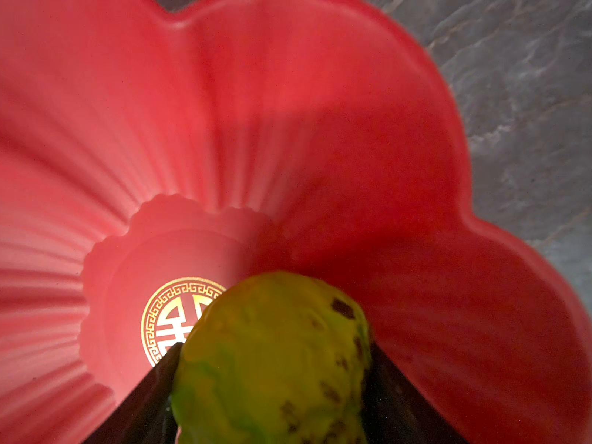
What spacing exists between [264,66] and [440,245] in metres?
0.069

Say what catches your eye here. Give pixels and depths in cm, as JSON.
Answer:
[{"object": "gold round emblem", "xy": [177, 319], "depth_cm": 12.2}]

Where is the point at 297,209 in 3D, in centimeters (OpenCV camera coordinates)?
(0.0, -0.5, 10.5)

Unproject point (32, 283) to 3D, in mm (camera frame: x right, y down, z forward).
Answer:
(-127, 28, 108)

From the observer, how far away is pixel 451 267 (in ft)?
0.255

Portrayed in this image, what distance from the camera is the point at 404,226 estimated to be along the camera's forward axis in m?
0.082

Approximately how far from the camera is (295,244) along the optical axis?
11.4 centimetres

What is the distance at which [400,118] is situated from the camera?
2.67 inches

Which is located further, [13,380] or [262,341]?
[13,380]

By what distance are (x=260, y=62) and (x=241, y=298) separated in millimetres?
63

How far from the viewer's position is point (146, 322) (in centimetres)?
12.3

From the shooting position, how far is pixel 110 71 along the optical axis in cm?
7.4

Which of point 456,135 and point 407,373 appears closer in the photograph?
point 456,135

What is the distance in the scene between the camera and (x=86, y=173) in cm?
9.7

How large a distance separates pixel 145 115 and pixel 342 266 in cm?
9.4

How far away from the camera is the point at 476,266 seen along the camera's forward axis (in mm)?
73

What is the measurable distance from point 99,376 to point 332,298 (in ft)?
0.463
